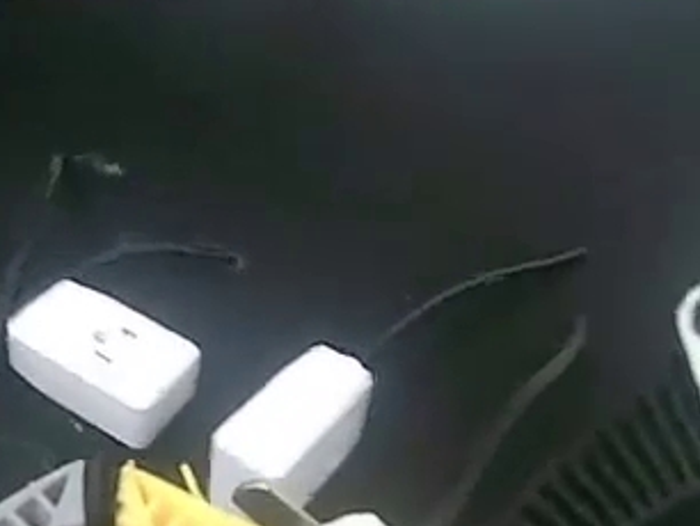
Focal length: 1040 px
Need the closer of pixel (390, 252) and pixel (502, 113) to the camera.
pixel (390, 252)
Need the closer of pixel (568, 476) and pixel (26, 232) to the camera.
pixel (568, 476)
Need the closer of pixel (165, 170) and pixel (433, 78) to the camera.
pixel (165, 170)
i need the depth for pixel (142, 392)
about 27.0 centimeters
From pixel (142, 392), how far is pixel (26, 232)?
about 9.0 centimeters
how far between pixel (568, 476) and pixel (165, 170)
about 26.4 centimeters
